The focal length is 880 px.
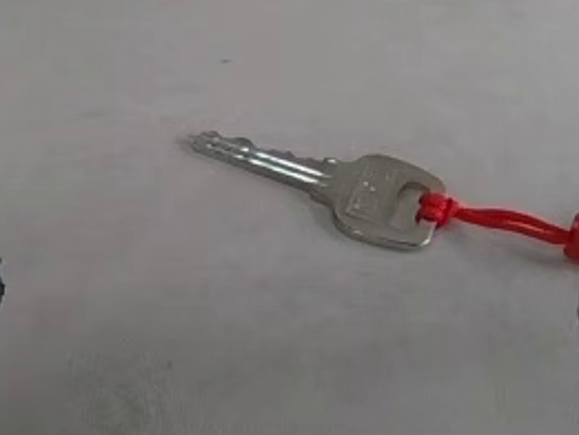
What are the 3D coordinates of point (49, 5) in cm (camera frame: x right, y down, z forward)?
(-6.1, -5.4, 21.6)

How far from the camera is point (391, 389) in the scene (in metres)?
0.145

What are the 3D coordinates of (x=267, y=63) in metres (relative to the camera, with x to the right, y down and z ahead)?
(-0.006, -0.037, 0.211)

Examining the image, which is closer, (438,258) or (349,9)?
(438,258)

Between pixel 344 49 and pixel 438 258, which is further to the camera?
pixel 344 49

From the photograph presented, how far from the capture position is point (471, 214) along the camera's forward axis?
0.176 metres

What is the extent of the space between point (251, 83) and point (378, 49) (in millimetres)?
38

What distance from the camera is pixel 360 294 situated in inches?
6.30

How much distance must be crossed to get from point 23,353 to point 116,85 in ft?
0.259

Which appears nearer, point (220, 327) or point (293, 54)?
point (220, 327)

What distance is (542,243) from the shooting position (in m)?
0.177

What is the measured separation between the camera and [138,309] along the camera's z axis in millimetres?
148

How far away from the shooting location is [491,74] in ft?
0.726

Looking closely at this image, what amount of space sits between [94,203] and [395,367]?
2.53 inches

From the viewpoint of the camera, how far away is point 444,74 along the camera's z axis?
218 mm

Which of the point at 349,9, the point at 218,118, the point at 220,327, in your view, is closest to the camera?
the point at 220,327

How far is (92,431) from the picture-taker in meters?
0.128

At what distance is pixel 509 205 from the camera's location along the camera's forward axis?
0.184 m

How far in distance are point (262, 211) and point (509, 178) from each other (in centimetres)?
5.5

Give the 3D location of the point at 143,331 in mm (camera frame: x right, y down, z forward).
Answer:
(-25, 19, 145)

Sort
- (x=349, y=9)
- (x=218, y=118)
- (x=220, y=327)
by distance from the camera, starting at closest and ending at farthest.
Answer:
(x=220, y=327) < (x=218, y=118) < (x=349, y=9)

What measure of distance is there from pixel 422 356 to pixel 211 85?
84 mm

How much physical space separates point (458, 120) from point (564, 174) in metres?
0.026
